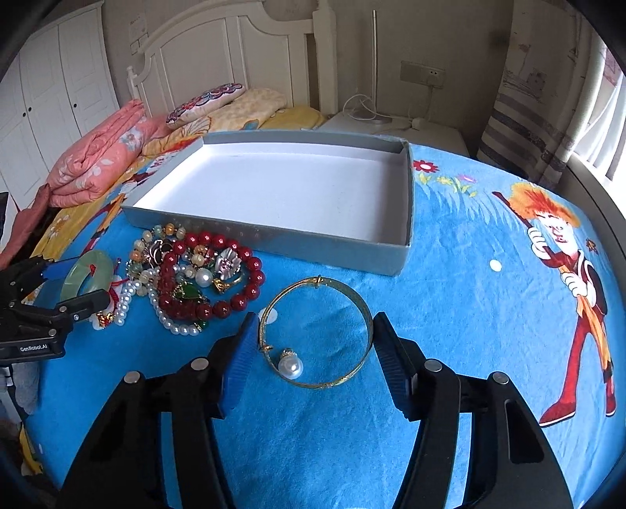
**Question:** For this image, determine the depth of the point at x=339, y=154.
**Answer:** 10.7 inches.

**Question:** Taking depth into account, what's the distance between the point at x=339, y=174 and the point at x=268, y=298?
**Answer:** 6.2 inches.

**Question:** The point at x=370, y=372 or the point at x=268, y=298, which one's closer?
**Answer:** The point at x=370, y=372.

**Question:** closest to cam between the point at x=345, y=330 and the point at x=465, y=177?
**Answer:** The point at x=345, y=330.

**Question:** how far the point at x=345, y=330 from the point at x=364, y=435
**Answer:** 2.5 inches.

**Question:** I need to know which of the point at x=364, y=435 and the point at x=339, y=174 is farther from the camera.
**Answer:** The point at x=339, y=174.

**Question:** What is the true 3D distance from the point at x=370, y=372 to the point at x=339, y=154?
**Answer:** 9.5 inches.

